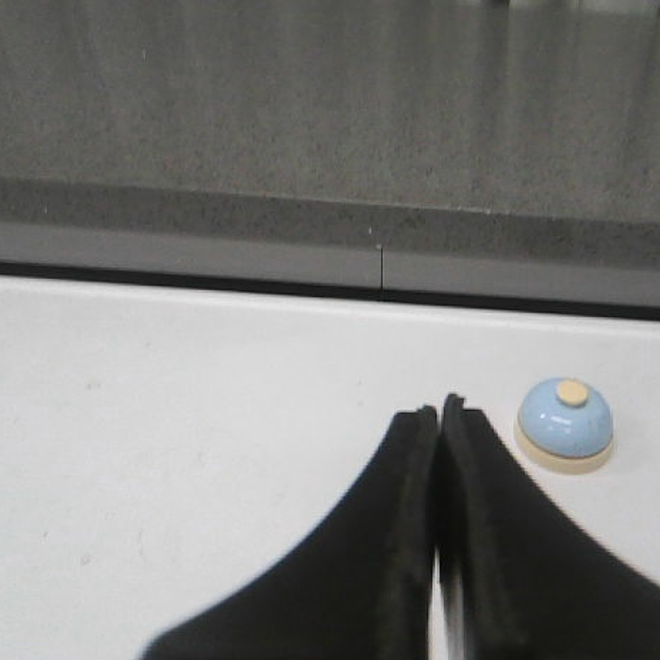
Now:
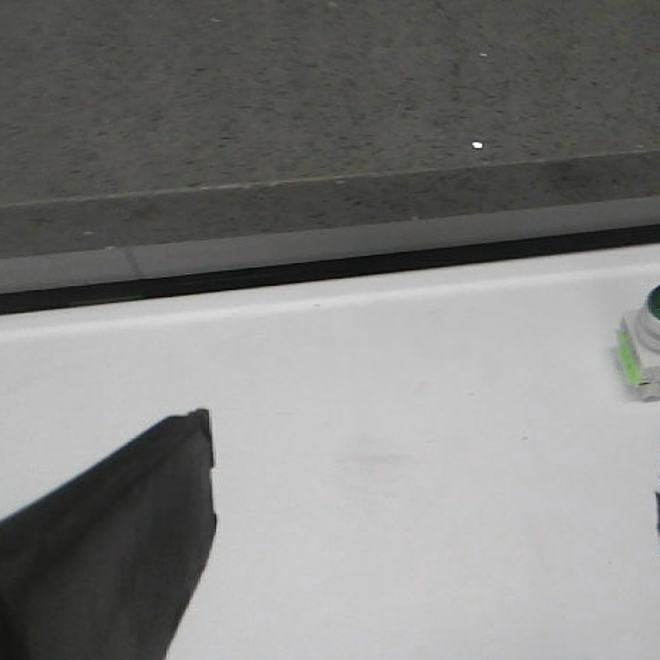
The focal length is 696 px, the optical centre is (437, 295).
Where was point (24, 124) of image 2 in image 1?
[340, 161]
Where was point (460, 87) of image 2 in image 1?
[646, 180]
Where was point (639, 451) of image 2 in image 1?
out of view
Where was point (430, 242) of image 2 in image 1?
[605, 296]
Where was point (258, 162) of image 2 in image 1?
[496, 200]
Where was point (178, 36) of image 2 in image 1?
[443, 131]
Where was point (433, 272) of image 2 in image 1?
[604, 321]
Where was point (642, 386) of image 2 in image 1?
out of view
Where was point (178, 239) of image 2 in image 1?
[426, 248]
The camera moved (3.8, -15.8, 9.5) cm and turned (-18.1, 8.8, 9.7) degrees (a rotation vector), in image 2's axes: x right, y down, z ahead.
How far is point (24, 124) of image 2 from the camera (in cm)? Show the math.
Match in image 1: (340, 161)
Lens distortion: small
Corrected for the turn = (340, 161) rotated by (18.1, -8.8, -9.7) degrees = (163, -68)
Disparity in y = -68 - 124 = -192 px
Pixels from centre = -68 - 295 = -363 px
Depth = (focal length * move down - pixels from centre * move ahead) / disparity = (696 * (-15.8) - (-363) * 9.5) / (-192) = (-10996.8 - (-3448.5)) / (-192) = -7548.3 / (-192) = 39.3 cm
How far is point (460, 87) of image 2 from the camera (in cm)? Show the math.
Match in image 1: (646, 180)
Lens distortion: small
Corrected for the turn = (646, 180) rotated by (18.1, -8.8, -9.7) degrees = (507, -87)
Disparity in y = -87 - 87 = -174 px
Pixels from centre = -87 - 295 = -382 px
Depth = (focal length * move down - pixels from centre * move ahead) / disparity = (696 * (-15.8) - (-382) * 9.5) / (-174) = (-10996.8 - (-3629)) / (-174) = -7367.8 / (-174) = 42.3 cm
